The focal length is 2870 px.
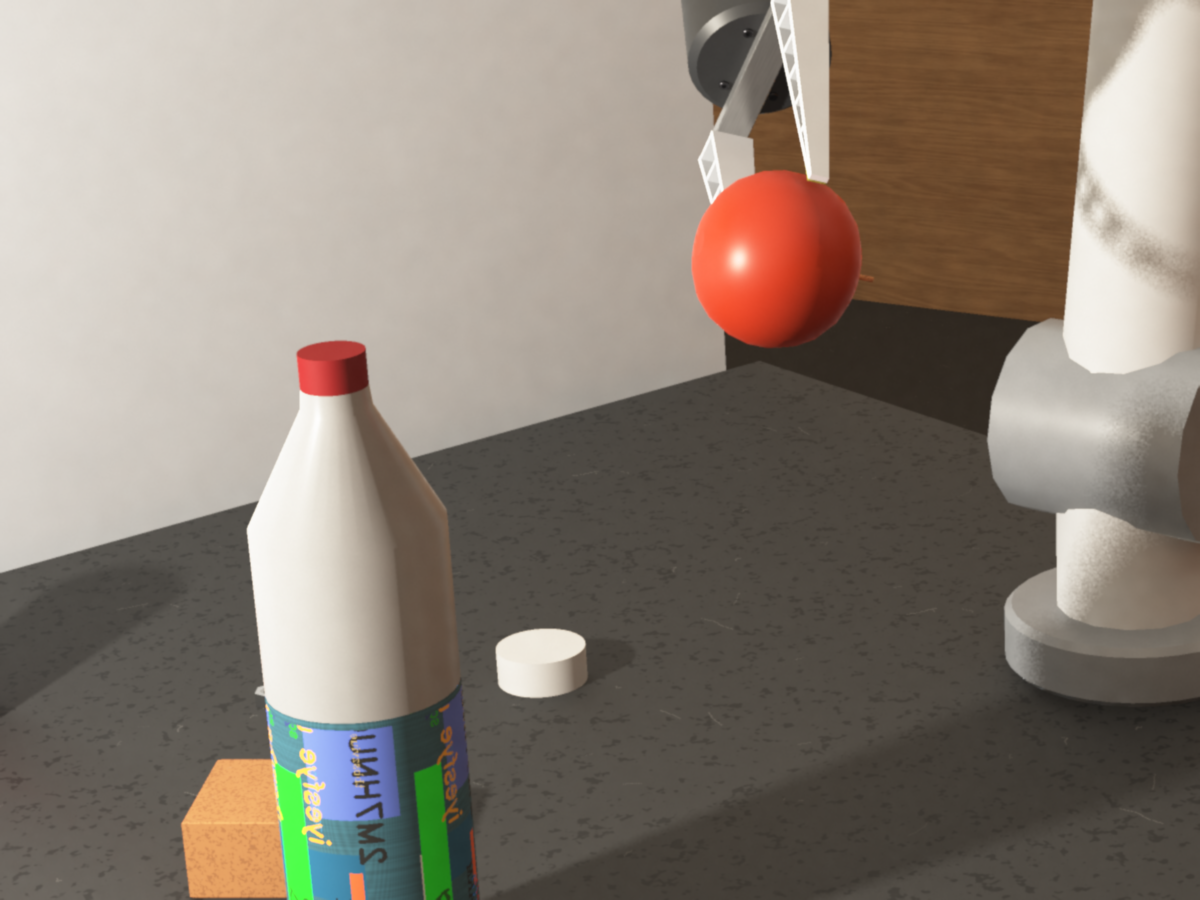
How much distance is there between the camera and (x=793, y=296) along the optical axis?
127.6 cm

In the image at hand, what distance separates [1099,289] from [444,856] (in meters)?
0.51

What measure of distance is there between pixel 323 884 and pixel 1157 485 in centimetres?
52.5

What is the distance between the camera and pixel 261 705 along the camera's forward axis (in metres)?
1.66

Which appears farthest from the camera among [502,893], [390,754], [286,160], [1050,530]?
[286,160]

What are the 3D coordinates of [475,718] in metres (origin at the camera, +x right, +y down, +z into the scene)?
(-0.070, 0.152, 1.624)

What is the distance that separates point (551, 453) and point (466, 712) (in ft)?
1.47

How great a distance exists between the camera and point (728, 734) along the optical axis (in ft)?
5.19

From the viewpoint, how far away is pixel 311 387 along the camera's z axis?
1231 mm

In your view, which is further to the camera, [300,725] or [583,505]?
[583,505]

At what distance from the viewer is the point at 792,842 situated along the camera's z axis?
4.771 ft

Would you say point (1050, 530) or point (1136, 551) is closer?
point (1136, 551)

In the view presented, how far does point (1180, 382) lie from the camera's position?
5.038ft

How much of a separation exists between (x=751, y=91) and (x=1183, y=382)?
301 mm

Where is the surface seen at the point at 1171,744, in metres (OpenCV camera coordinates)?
(0.306, 0.157, 1.535)

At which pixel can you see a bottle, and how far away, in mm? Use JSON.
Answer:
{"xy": [360, 653], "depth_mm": 1237}

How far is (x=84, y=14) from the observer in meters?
1.90

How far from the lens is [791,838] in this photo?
1.46m
